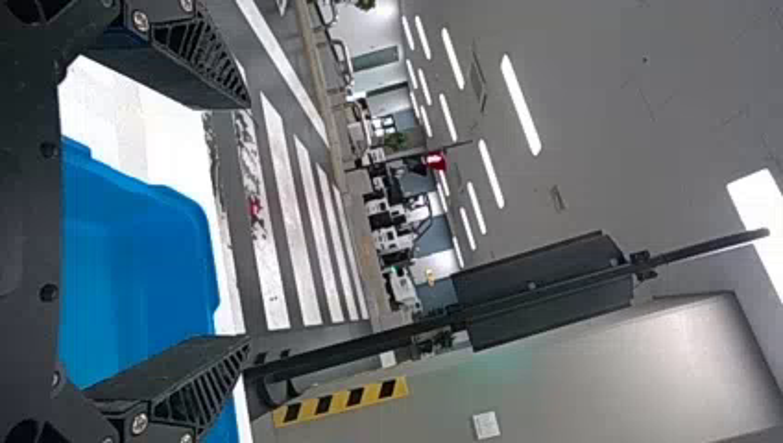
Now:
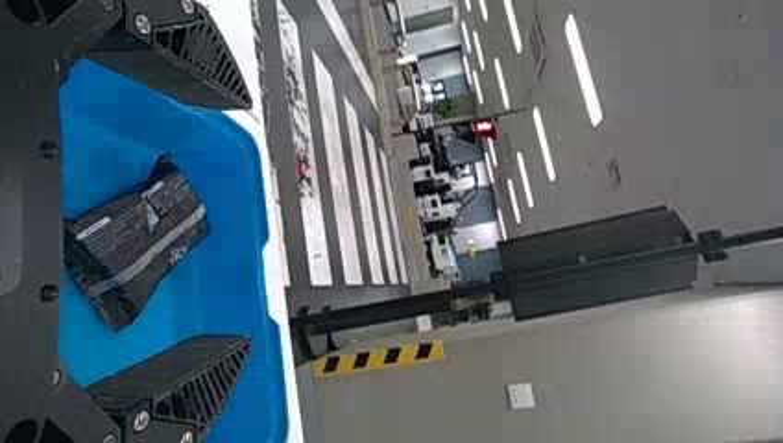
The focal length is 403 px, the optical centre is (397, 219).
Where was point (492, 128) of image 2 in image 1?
[441, 160]
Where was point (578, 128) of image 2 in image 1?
[521, 157]
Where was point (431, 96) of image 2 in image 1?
[381, 131]
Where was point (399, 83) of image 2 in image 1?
[349, 120]
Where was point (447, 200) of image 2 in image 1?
[403, 231]
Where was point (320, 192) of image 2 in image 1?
[273, 233]
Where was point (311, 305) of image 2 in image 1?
[268, 351]
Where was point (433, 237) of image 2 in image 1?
[391, 269]
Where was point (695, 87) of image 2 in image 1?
[618, 120]
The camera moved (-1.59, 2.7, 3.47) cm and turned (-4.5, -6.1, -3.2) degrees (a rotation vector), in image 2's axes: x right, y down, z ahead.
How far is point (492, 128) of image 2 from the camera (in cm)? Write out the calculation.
Match in image 1: (441, 160)
Lens distortion: small
Without the rotation = (441, 160) rotated by (4.5, 6.1, 3.2) degrees = (490, 130)
Parallax in x = 490 - 492 = -2 px, too small to triangulate
Depth by eye ≈ 692.2 cm
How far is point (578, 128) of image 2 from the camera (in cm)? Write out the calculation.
Match in image 1: (521, 157)
Lens distortion: small
Without the rotation = (521, 157) rotated by (4.5, 6.1, 3.2) degrees = (576, 130)
Parallax in x = 576 - 578 = -2 px, too small to triangulate
Depth by eye ≈ 483.9 cm
